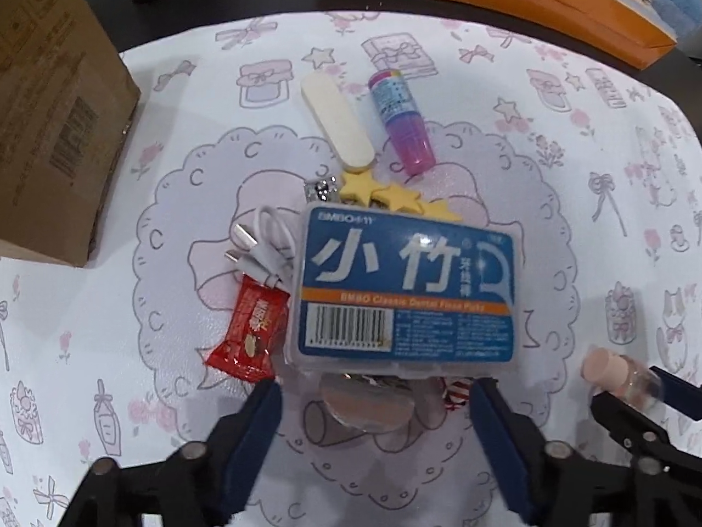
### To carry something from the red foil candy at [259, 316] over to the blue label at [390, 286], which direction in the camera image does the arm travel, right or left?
Right.

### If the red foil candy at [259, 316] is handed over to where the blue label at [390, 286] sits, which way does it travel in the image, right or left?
Right.

